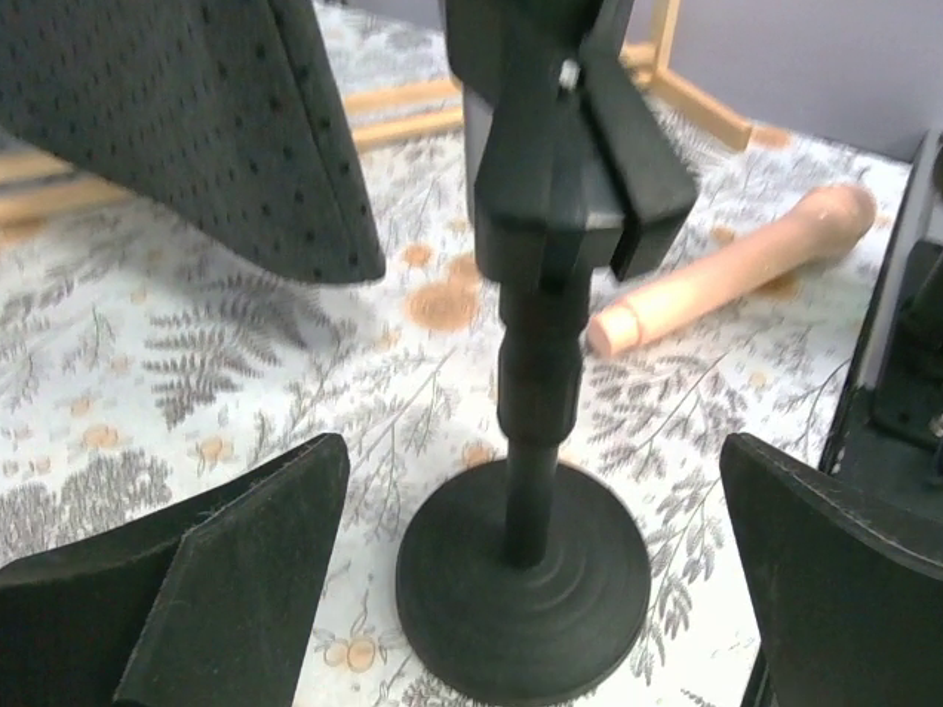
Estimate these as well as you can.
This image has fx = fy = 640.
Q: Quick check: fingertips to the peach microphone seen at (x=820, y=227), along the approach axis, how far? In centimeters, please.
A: ~25.6 cm
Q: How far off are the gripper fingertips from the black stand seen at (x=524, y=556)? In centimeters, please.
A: ~12.6 cm
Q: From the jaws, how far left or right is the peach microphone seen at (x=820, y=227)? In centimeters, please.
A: right 18.3 cm
